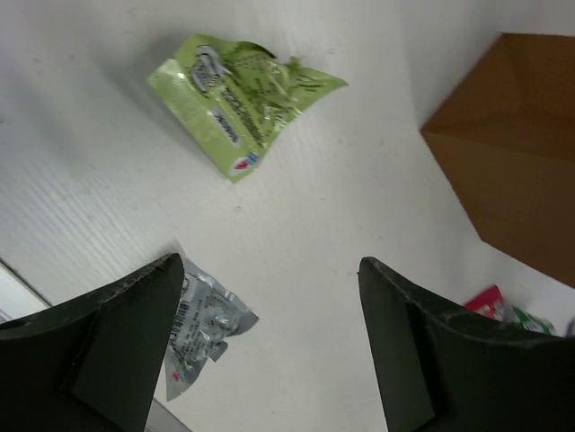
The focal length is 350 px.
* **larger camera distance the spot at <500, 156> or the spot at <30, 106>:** spot at <500, 156>
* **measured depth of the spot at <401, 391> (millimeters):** 90
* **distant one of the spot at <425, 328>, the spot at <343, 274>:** spot at <343, 274>
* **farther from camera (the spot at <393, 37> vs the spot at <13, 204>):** spot at <393, 37>
